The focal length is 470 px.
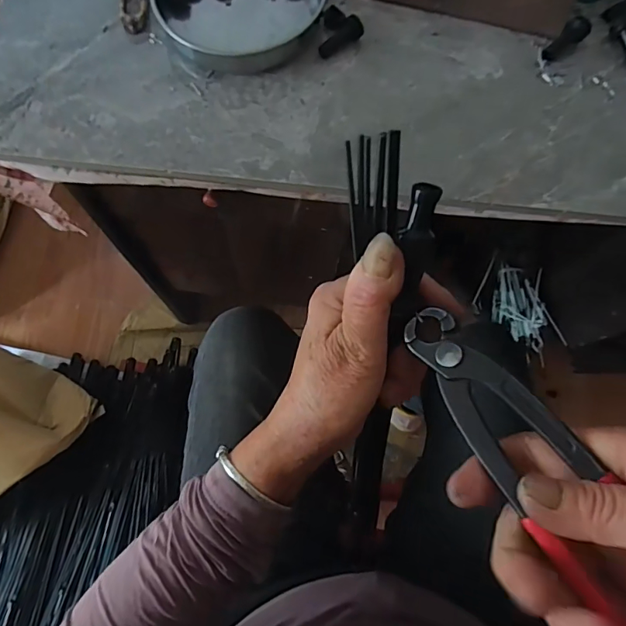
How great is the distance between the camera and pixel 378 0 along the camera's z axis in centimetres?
42.5

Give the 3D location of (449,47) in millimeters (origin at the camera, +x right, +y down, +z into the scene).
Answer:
(112, -220, 406)

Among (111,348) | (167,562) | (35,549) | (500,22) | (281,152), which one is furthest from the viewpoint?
(111,348)

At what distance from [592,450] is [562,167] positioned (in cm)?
25.3

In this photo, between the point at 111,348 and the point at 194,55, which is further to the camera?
the point at 111,348

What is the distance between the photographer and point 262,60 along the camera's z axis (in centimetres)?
39.5

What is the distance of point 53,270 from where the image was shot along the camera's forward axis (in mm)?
1183

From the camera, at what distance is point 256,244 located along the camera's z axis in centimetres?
64.1

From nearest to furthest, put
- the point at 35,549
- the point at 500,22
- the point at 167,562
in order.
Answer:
the point at 167,562, the point at 500,22, the point at 35,549

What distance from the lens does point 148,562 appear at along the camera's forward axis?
9.99 inches

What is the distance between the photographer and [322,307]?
25.1 centimetres

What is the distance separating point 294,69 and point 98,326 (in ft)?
3.024

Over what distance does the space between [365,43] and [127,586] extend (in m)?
0.438

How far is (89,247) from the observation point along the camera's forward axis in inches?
47.18

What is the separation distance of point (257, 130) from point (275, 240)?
10.19 inches

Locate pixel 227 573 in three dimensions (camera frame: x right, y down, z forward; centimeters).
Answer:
(-4.8, 14.5, 25.2)

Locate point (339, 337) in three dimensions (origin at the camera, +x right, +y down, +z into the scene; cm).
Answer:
(1.2, 1.3, 23.9)

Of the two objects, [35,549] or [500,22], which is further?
[35,549]

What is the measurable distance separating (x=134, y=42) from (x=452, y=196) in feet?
0.986

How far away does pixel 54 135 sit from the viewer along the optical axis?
36.9cm

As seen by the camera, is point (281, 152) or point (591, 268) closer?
point (281, 152)

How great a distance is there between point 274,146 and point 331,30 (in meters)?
0.117

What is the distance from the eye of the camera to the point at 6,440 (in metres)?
0.812
